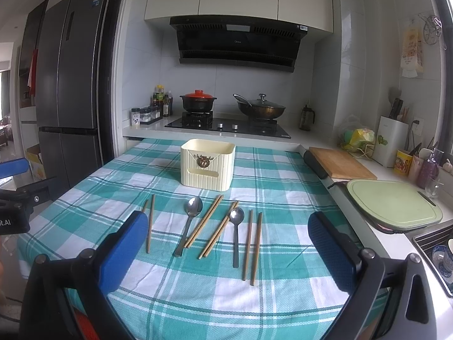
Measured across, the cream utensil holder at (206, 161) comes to 16 cm.
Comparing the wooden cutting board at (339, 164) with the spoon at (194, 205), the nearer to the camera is the spoon.
